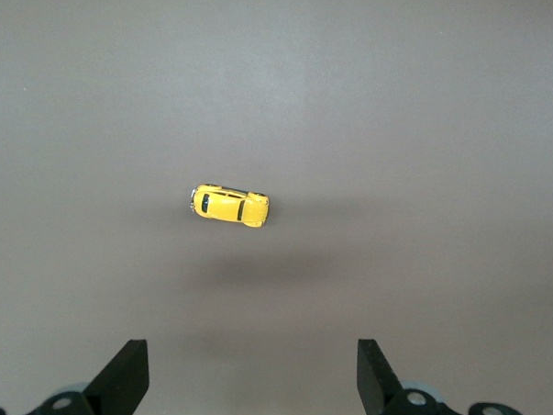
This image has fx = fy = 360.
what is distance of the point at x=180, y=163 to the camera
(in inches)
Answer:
20.1
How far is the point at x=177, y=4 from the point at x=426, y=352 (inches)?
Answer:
25.3
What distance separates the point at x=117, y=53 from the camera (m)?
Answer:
0.480
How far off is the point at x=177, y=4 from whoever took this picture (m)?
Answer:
0.470
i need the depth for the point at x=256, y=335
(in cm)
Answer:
56.5
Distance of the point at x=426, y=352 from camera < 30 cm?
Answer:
No
